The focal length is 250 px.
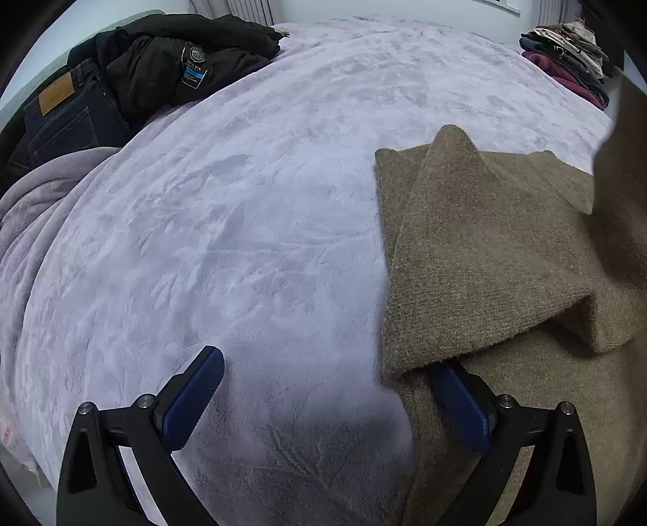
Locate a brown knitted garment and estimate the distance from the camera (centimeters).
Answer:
(485, 251), 12.2 centimeters

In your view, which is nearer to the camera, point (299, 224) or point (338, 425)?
point (338, 425)

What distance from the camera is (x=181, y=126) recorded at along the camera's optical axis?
0.922 feet

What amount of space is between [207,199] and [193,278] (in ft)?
0.244

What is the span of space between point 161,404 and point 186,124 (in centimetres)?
37.8

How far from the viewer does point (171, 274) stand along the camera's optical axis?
15.0 cm

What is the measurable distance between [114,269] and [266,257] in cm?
15.8

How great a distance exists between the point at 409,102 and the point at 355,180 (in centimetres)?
14.2

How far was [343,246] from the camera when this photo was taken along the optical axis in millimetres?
141

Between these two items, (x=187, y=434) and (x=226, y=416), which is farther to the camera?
(x=226, y=416)

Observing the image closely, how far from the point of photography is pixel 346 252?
0.139 meters

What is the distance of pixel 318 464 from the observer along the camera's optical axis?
9.0cm

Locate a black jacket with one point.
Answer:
[174, 61]

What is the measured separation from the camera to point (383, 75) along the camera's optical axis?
0.819 feet

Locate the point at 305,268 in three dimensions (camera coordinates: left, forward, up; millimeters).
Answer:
(11, 137, 4)

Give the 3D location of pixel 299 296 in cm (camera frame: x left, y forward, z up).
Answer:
(1.3, 13.0, -1.1)

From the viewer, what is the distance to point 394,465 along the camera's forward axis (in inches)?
3.35

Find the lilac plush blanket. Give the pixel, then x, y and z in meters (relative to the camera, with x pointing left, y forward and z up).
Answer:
(250, 194), at (0.055, 0.172, 0.059)

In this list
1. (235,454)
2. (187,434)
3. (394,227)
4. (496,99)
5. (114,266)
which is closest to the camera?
(187,434)

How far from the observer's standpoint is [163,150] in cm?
25.4
